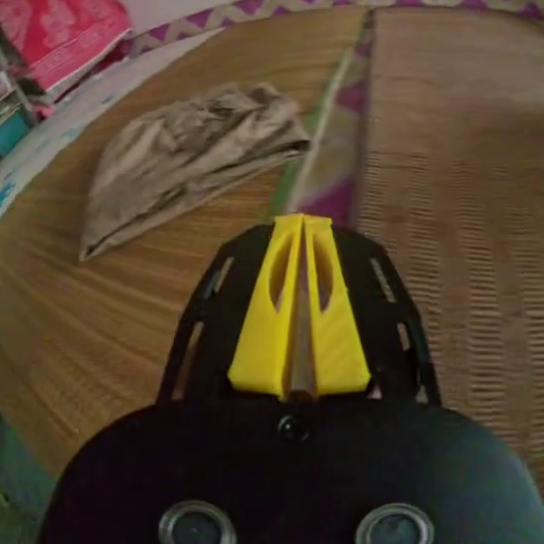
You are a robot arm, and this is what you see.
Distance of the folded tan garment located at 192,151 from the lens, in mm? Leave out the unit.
513
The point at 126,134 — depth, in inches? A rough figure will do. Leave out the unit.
25
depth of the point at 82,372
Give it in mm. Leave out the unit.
401
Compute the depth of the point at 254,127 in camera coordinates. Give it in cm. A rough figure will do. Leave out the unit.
51
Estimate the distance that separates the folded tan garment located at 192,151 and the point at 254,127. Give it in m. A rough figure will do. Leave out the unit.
0.13
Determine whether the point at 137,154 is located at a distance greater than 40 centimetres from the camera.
Yes
